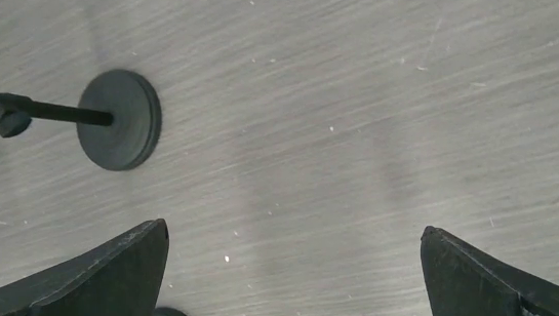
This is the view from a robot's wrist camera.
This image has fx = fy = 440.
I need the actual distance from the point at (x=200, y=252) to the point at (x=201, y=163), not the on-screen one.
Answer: About 9.5 centimeters.
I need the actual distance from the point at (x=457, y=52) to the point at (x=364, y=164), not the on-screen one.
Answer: About 12.2 centimeters.
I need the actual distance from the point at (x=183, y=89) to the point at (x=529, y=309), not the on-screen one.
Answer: About 44.5 centimeters.
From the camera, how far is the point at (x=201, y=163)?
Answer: About 47.3 centimeters.
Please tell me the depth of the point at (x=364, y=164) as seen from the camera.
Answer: About 39.9 centimeters.
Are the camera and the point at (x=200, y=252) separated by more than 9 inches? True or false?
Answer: True.
